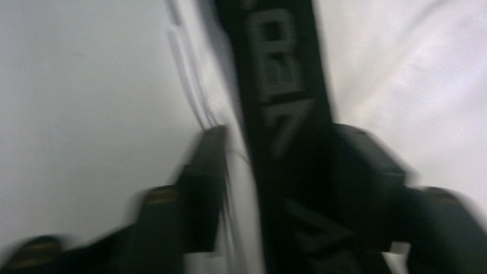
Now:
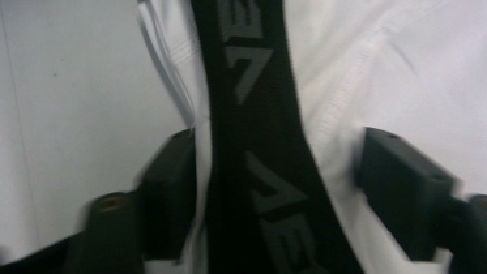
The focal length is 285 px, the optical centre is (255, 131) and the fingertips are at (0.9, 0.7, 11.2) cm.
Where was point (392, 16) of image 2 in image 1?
[420, 54]
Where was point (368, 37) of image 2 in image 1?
[399, 71]
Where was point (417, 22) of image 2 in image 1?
[439, 58]
